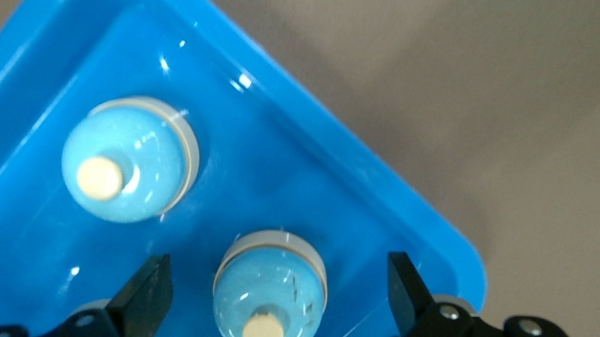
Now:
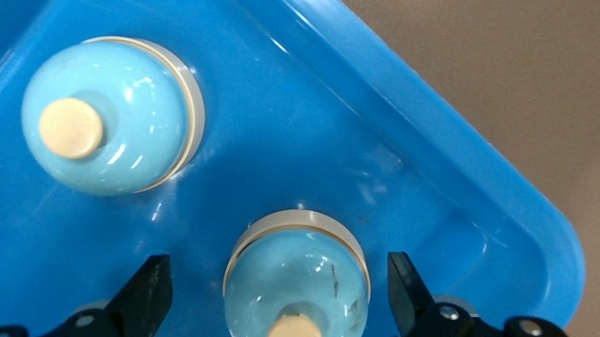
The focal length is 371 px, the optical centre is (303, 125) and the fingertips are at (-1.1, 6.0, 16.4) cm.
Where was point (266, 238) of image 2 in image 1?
[247, 253]
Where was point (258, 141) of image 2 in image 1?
[241, 176]
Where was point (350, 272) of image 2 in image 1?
[308, 282]
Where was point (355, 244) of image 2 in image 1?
[316, 258]
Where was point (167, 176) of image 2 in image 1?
[171, 204]
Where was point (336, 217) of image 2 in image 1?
[303, 236]
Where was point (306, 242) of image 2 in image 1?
[276, 258]
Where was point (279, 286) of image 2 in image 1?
[254, 291]
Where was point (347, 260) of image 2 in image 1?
[307, 272]
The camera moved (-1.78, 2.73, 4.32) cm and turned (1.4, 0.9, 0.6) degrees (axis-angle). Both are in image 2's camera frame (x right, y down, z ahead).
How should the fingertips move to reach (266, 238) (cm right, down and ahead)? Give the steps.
Same point in image 1: (247, 253)
Lens distortion: small
Without the rotation = (247, 253) rotated by (-1.4, -0.9, -0.6) degrees = (242, 264)
Disparity in y = 264 - 238 = 26 px
Pixels from centre = 264 - 125 = 139 px
Depth = (focal length * move down - pixels from centre * move ahead) / disparity = (371 * 2.73 - 139 * 4.32) / 26 = (1012.83 - 600.48) / 26 = 412.35 / 26 = 15.9 cm
Right of the camera = (x - centre x) * depth / focal length = (266 - 303) * 15.9 / 371 = -1.6 cm
Down from the camera = (y - centre y) * depth / focal length = (238 - 125) * 15.9 / 371 = 4.8 cm
Offset = (right, down, depth) - fingertips = (-1.6, 4.8, 15.9) - (-1.1, 6.0, 16.4) = (-0.5, -1.2, -0.5) cm
Is that point where the fingertips would close? maybe
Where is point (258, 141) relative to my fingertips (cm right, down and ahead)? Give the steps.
Same point in image 1: (241, 176)
Lens distortion: small
Without the rotation = (241, 176) rotated by (-1.4, -0.9, -0.6) degrees = (235, 186)
Disparity in y = 186 - 141 = 45 px
Pixels from centre = 186 - 125 = 61 px
Depth = (focal length * move down - pixels from centre * move ahead) / disparity = (371 * 2.73 - 61 * 4.32) / 45 = (1012.83 - 263.52) / 45 = 749.31 / 45 = 16.7 cm
Right of the camera = (x - centre x) * depth / focal length = (258 - 303) * 16.7 / 371 = -2.0 cm
Down from the camera = (y - centre y) * depth / focal length = (141 - 125) * 16.7 / 371 = 0.7 cm
Offset = (right, down, depth) - fingertips = (-2.0, 0.7, 16.7) - (-1.1, 6.0, 16.4) = (-0.9, -5.3, 0.3) cm
Is that point where the fingertips would close? no
